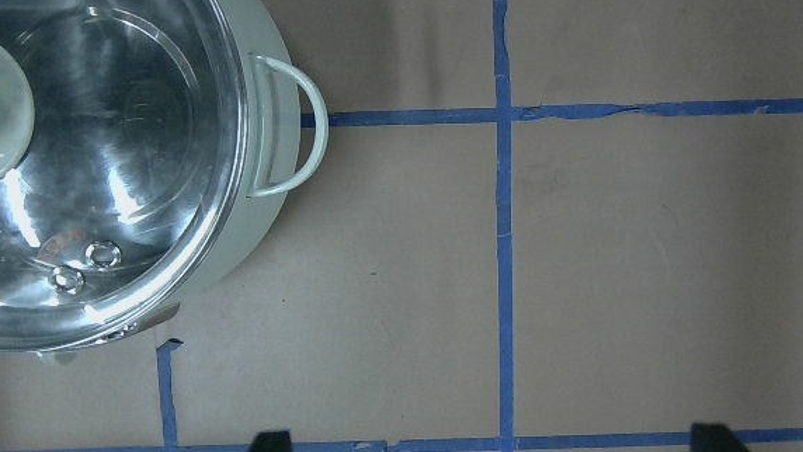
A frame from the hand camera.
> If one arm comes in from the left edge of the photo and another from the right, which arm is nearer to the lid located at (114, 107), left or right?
left
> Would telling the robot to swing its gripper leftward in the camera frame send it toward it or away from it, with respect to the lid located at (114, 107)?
toward it
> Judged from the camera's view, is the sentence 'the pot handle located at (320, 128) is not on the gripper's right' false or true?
true
